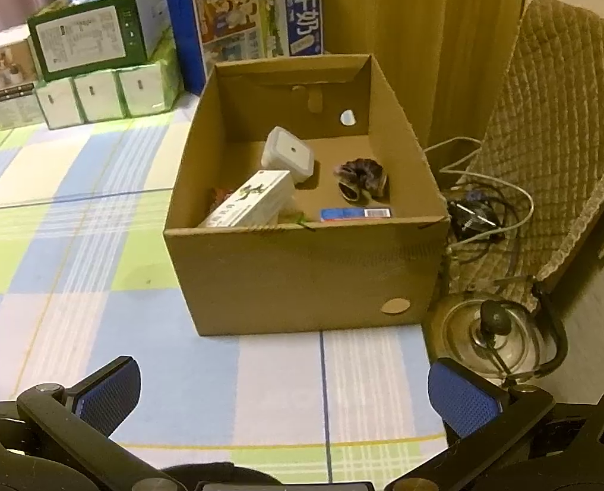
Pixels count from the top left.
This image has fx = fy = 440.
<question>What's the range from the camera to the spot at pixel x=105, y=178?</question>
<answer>602 millimetres</answer>
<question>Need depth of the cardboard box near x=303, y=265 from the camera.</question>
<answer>342 millimetres</answer>
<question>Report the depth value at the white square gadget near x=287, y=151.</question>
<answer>540 millimetres</answer>
